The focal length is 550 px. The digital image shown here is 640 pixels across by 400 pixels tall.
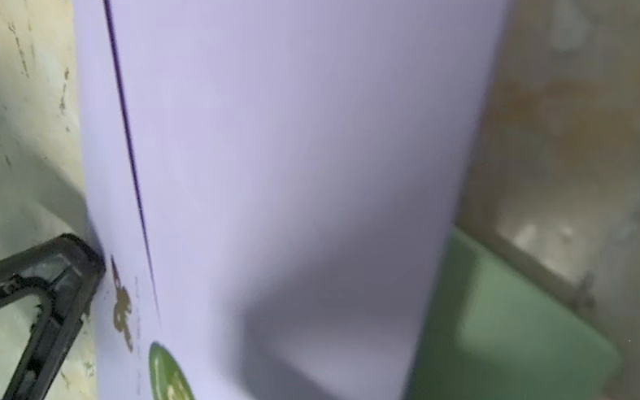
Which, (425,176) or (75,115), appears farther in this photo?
(75,115)

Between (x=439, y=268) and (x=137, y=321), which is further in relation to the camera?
(x=137, y=321)

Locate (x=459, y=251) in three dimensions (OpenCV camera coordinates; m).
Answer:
(0.018, 0.006, 0.076)

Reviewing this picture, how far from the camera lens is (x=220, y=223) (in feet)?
0.343

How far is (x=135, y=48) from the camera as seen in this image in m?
0.106

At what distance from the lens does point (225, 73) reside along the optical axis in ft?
0.291

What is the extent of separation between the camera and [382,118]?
74 millimetres

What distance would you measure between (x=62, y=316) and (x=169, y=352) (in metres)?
0.031

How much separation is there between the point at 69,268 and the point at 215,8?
0.290ft

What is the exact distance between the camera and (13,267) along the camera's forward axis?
134 mm

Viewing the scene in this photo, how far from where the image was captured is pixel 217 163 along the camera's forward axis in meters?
0.098

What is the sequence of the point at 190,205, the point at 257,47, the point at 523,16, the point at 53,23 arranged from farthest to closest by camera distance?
the point at 53,23
the point at 190,205
the point at 257,47
the point at 523,16

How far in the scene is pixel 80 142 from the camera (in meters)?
0.144

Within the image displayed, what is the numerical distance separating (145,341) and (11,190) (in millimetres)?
93

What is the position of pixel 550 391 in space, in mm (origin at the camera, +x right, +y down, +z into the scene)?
(28, 22, 76)

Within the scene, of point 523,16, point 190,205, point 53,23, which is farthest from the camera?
point 53,23

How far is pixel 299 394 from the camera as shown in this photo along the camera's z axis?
0.343ft

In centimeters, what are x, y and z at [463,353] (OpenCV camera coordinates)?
(1.9, 1.9, 8.2)

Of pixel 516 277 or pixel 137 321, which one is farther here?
pixel 137 321

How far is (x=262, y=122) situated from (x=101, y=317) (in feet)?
0.370

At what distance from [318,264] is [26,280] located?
90 mm

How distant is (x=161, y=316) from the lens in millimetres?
136
